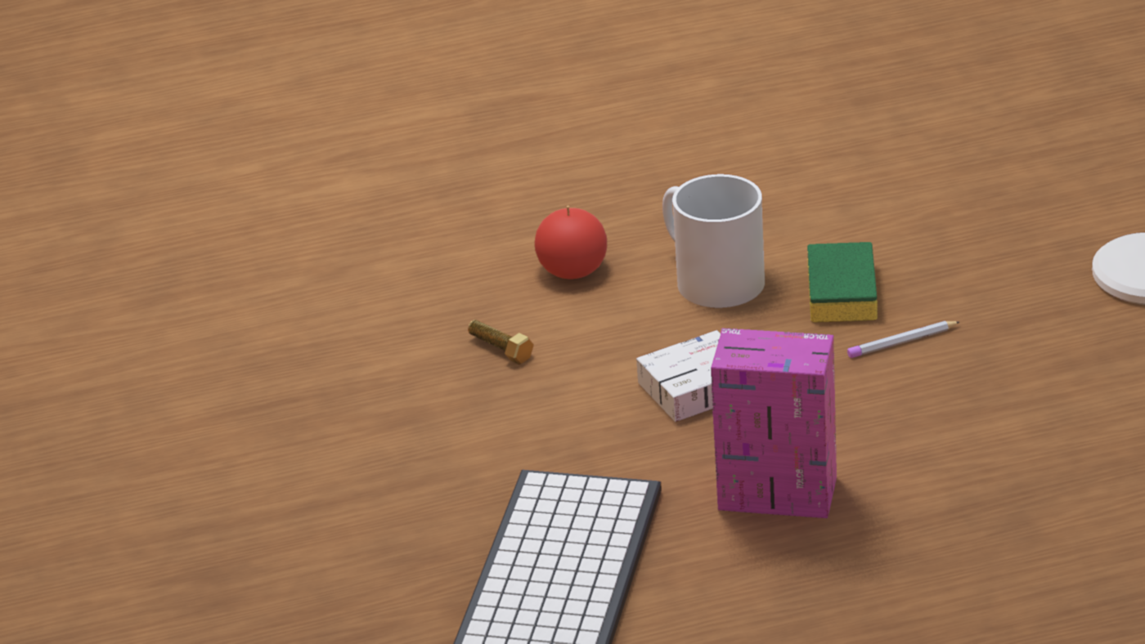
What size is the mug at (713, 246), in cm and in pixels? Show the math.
Physical span ~ 13.2 cm
Edges: (711, 175), (716, 306)
Span in the image = sqrt((716 - 711)**2 + (306 - 175)**2) = 131 px
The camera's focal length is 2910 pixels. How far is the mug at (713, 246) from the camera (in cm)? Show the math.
Depth = focal length * physical span / span in the image = 2910 * 13.2 / 131 = 293.2 cm
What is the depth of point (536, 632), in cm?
245.1
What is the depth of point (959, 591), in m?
2.48
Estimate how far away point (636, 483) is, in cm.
261.2
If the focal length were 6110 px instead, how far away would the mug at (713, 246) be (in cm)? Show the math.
Depth = focal length * physical span / span in the image = 6110 * 13.2 / 131 = 615.7 cm
